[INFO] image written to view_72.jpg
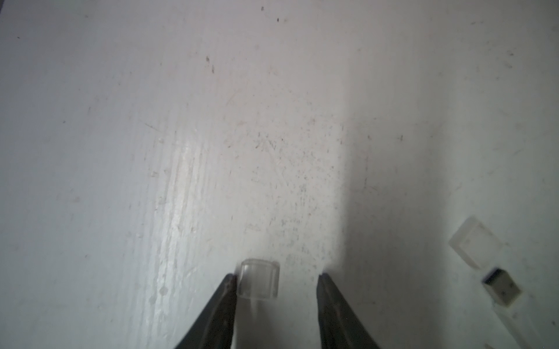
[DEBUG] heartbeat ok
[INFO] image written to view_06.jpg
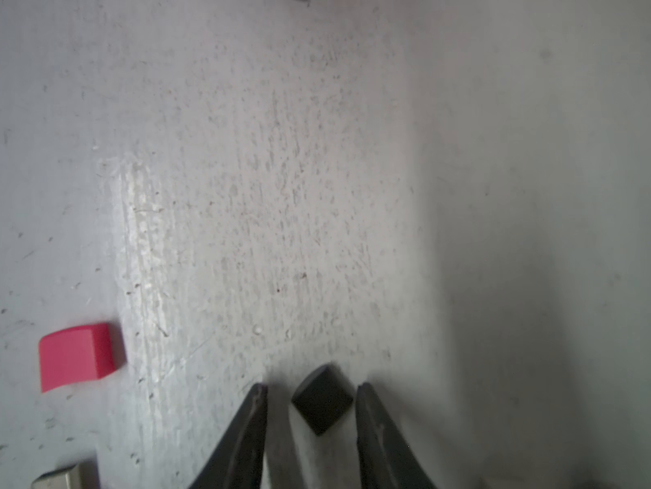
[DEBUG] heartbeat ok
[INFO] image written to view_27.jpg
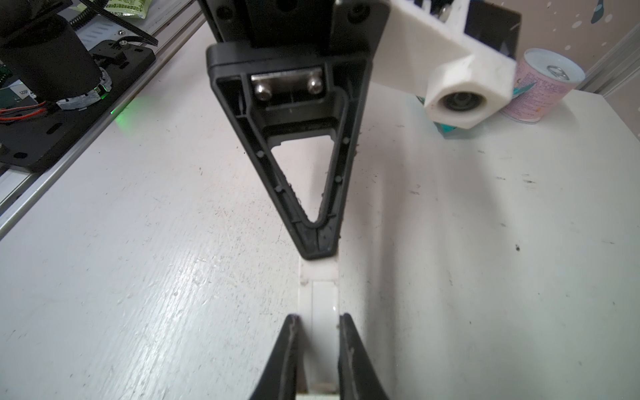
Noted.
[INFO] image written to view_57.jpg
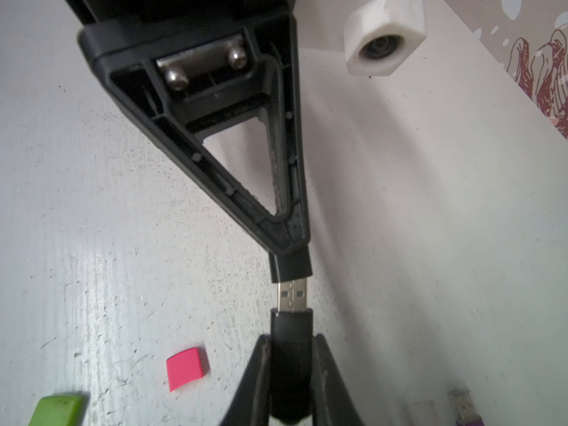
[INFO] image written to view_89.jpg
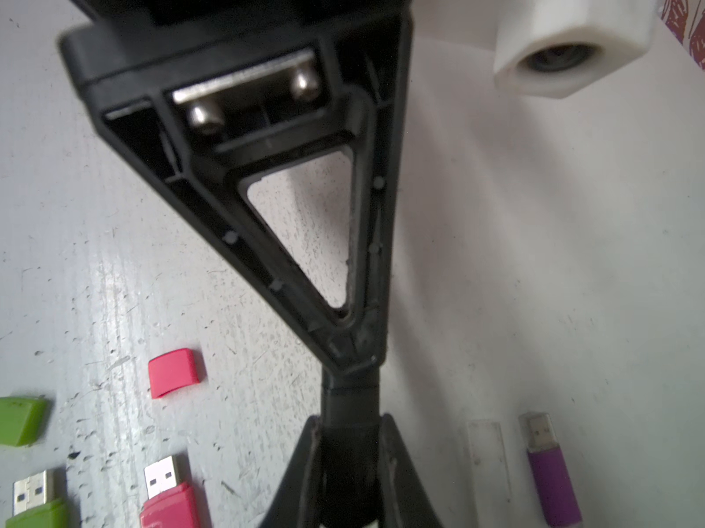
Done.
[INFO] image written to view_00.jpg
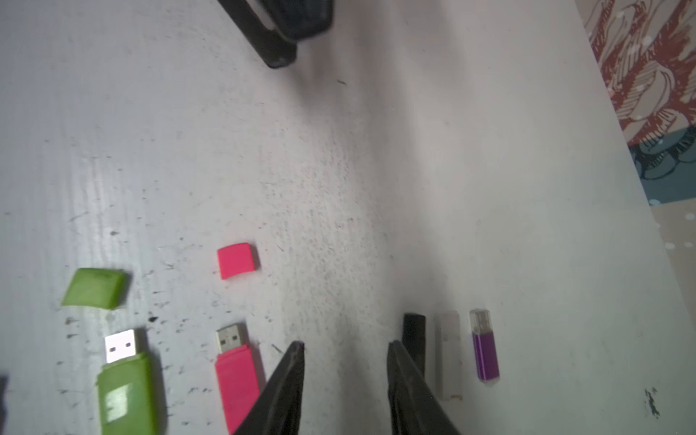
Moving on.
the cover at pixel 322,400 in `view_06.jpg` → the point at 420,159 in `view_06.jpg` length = 9.2 centimetres
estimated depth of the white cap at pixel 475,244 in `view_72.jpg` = 10.6 centimetres
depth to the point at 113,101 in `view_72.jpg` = 10.4 centimetres
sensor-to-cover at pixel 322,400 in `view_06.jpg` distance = 9.6 centimetres
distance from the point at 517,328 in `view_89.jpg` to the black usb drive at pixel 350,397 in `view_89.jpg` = 14.2 centimetres
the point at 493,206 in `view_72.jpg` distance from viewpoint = 11.0 centimetres
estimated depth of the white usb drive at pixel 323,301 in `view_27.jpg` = 9.4 centimetres
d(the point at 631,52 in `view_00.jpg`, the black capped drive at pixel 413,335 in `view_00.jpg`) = 52.1 centimetres
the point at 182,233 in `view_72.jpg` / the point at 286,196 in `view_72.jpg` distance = 5.5 centimetres
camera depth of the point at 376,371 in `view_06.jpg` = 10.3 centimetres
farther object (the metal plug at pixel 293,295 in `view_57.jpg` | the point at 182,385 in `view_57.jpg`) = The point at 182,385 in `view_57.jpg`
